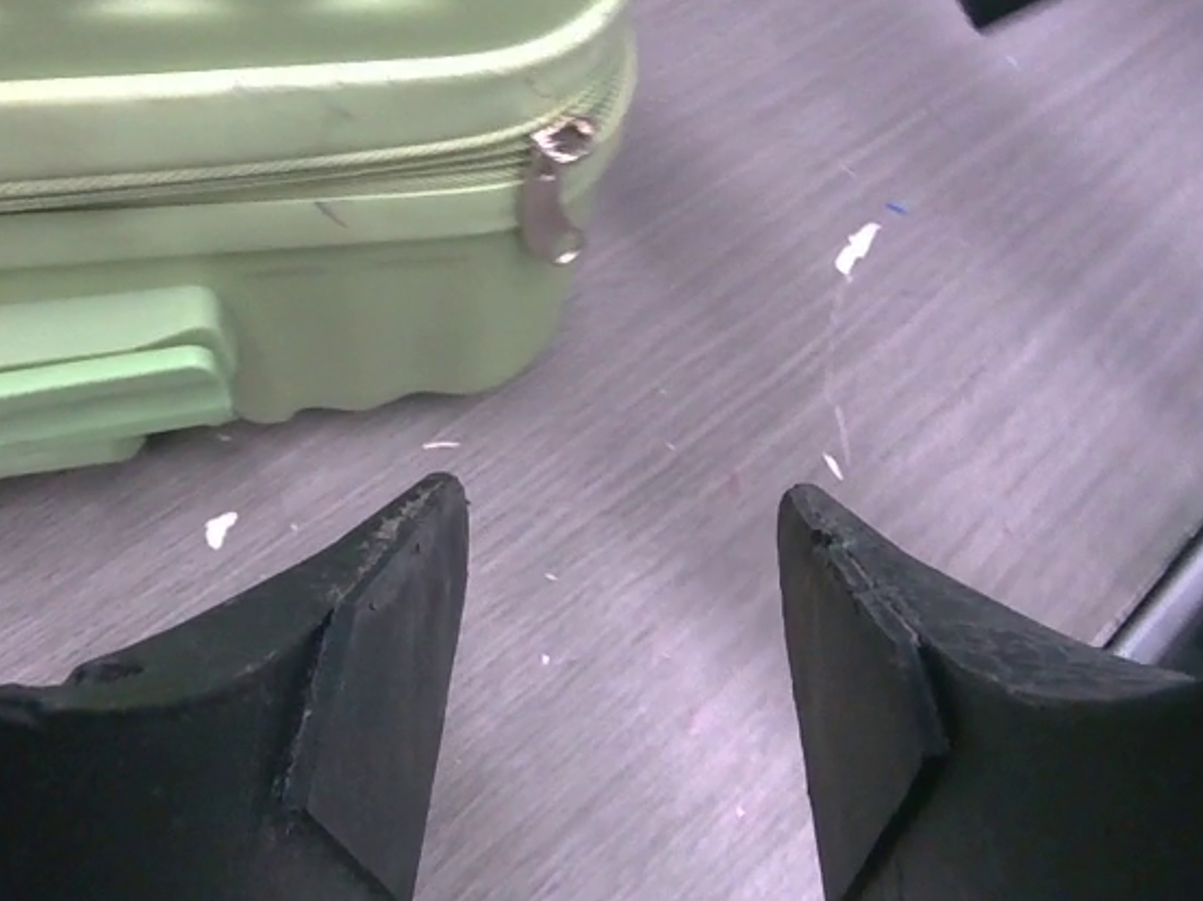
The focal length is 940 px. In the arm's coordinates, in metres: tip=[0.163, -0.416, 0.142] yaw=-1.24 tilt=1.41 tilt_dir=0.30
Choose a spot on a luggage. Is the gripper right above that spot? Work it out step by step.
Luggage: at (172, 120)
Where the gripper would land: (530, 687)
Gap right in the image: about -0.075 m
Gap up in the image: about 0.049 m
Image right, in the arm's axes = (cos(yaw), sin(yaw)) = (cos(-1.24), sin(-1.24)) = (0.325, -0.946)
Image up, in the arm's axes = (-sin(yaw), cos(yaw)) = (0.946, 0.325)
Move = gap right * image right + gap up * image up = -0.075 * (0.325, -0.946) + 0.049 * (0.946, 0.325) = (0.022, 0.087) m
Goal = tip + move = (0.163, -0.416) + (0.022, 0.087) = (0.185, -0.329) m
Length of the move = sqrt(0.022^2 + 0.087^2) = 0.090 m
Lined up (within 0.02 m)? 0.090 >= 0.02, so no
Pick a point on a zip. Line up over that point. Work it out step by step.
Zip: at (524, 157)
Where the gripper would land: (530, 687)
Gap right in the image: about -0.020 m
Gap up in the image: about 0.067 m
Image right, in the arm's axes = (cos(yaw), sin(yaw)) = (cos(-1.24), sin(-1.24)) = (0.325, -0.946)
Image up, in the arm's axes = (-sin(yaw), cos(yaw)) = (0.946, 0.325)
Move = gap right * image right + gap up * image up = -0.020 * (0.325, -0.946) + 0.067 * (0.946, 0.325) = (0.057, 0.041) m
Goal = tip + move = (0.163, -0.416) + (0.057, 0.041) = (0.220, -0.375) m
Length of the move = sqrt(0.057^2 + 0.041^2) = 0.070 m
Lined up already (within 0.02 m)? 0.070 >= 0.02, so no
